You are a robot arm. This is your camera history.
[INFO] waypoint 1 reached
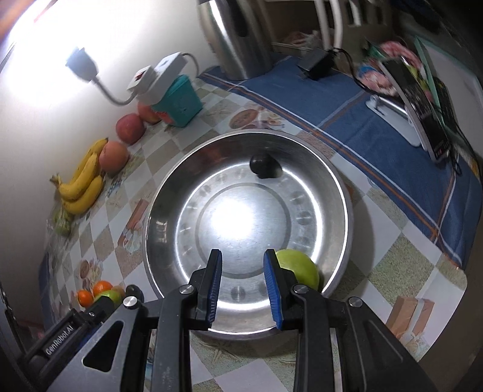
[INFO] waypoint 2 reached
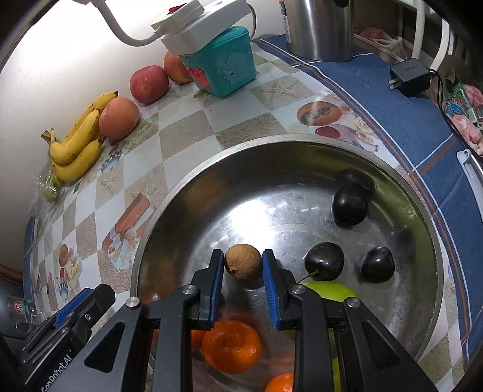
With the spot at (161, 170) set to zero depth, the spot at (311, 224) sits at -56 millimetres.
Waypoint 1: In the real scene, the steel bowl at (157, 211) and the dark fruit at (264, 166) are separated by 147 millimetres, point to point.
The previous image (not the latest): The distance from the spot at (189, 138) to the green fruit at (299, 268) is 279 millimetres.
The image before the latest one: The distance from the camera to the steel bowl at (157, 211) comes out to 225 millimetres.
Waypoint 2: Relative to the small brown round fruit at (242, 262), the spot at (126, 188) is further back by 87 millimetres.
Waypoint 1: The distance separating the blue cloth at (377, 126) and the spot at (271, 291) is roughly 274 millimetres.
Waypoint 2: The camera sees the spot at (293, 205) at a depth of 143 millimetres.
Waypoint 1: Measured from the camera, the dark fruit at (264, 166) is 211 millimetres away.
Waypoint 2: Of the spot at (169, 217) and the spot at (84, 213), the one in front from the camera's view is the spot at (169, 217).
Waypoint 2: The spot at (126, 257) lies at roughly 166 millimetres from the camera.
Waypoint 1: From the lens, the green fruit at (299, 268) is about 137 millimetres away.
